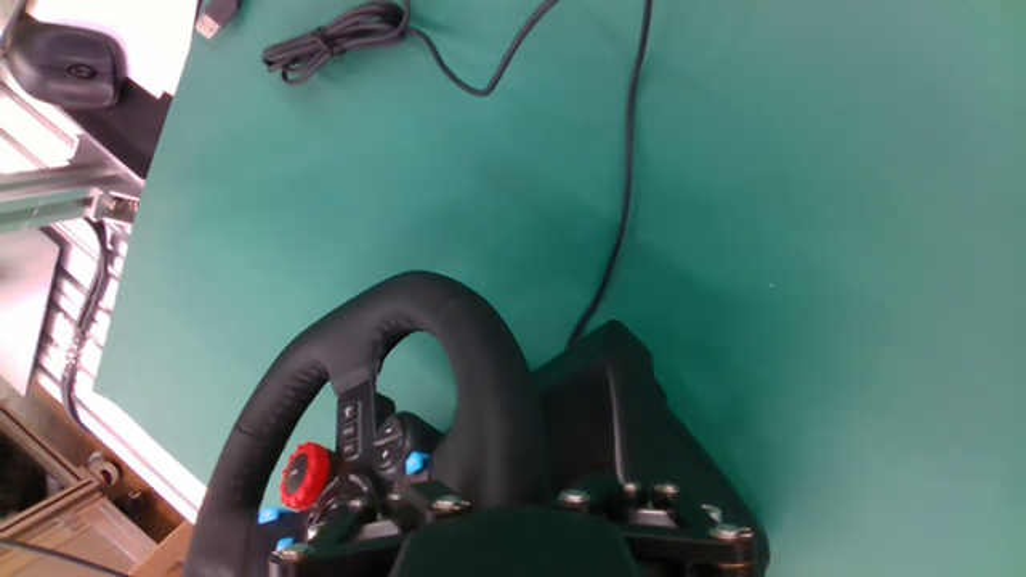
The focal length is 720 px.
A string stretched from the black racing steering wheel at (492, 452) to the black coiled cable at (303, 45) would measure 29.4 centimeters.
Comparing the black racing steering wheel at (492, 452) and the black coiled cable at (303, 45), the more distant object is the black coiled cable.
